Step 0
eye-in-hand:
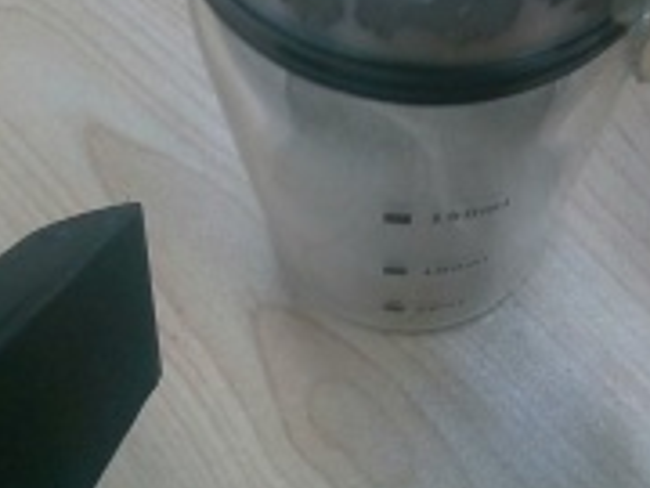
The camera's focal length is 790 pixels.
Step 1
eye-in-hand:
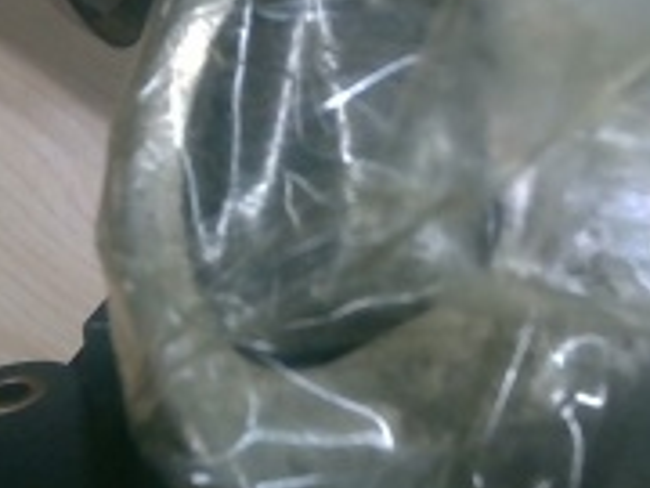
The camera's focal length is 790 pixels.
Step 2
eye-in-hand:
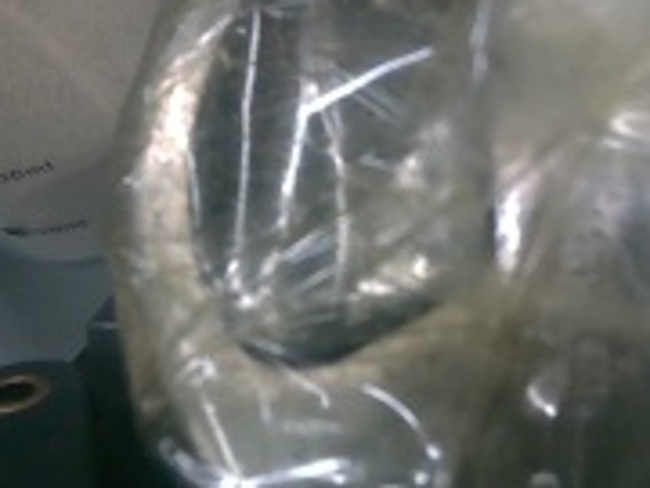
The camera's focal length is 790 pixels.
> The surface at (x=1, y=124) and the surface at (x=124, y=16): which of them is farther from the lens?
The surface at (x=1, y=124) is more distant.
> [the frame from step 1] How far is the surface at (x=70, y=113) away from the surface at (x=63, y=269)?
About 6.2cm apart.
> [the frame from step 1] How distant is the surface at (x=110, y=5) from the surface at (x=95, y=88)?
Best guess: 6.5cm.
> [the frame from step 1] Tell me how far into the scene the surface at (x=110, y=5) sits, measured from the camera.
It's about 24.4cm away.
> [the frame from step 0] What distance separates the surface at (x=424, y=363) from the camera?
Estimated at 15.5cm.
